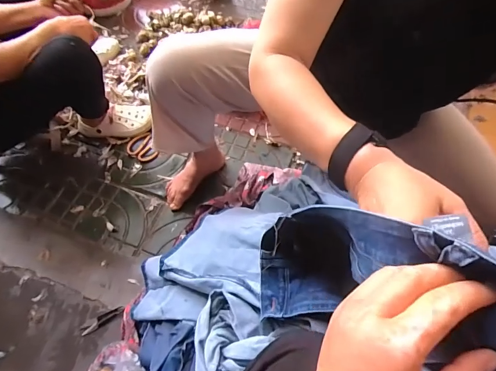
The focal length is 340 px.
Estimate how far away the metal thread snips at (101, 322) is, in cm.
78.7
